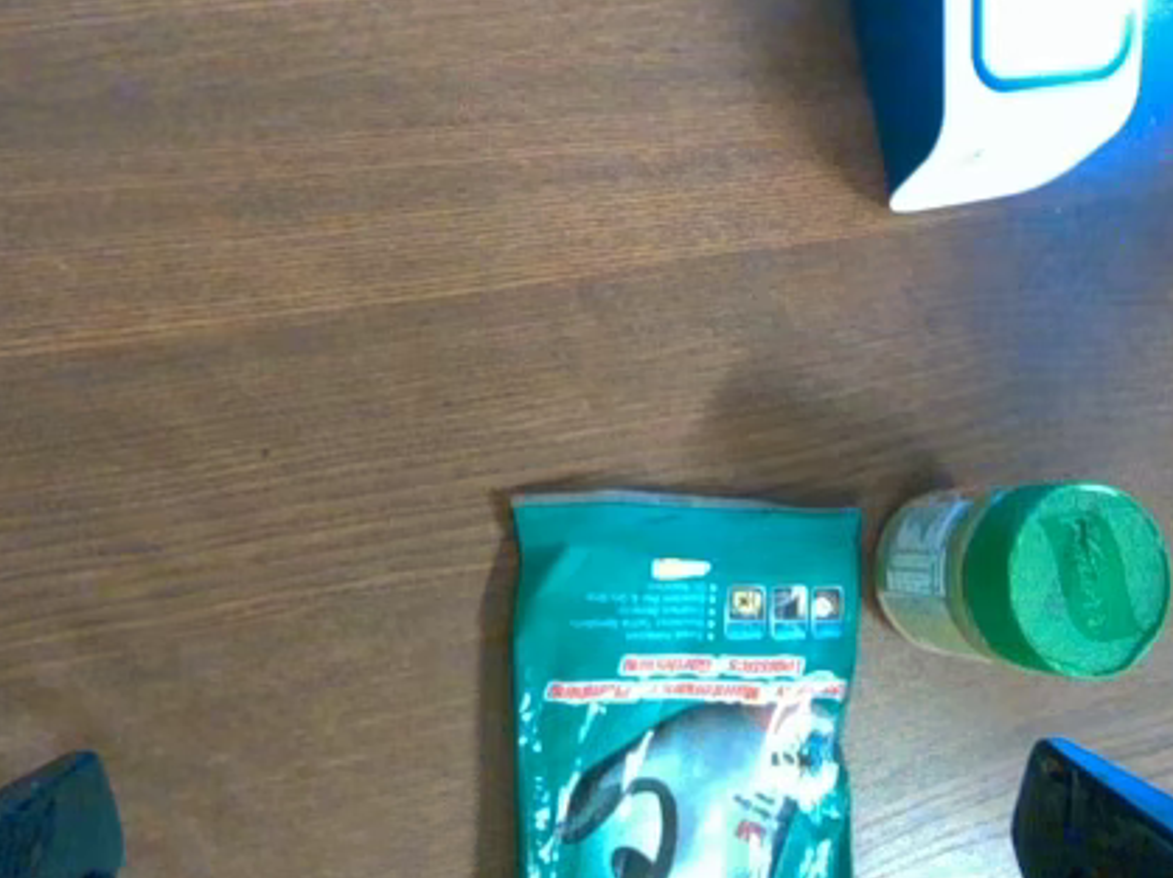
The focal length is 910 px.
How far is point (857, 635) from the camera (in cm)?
37.6
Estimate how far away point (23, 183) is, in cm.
31.4
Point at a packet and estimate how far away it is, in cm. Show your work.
Position in the image: (686, 601)
Opposite edges: (517, 736), (840, 736)
Span in pixels = 840 - 517 = 323 px
Physical span ≈ 12.5 cm
Distance from the camera = focal length * physical span / span in pixels = 910 * 12.5 / 323 = 35.2 cm
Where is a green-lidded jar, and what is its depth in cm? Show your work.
Position in the image: (1022, 570)
Opposite edges: (1022, 486), (1022, 666)
Span in pixels = 666 - 486 = 180 px
Physical span ≈ 6.1 cm
Distance from the camera = focal length * physical span / span in pixels = 910 * 6.1 / 180 = 30.8 cm
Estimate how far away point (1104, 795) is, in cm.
8.2
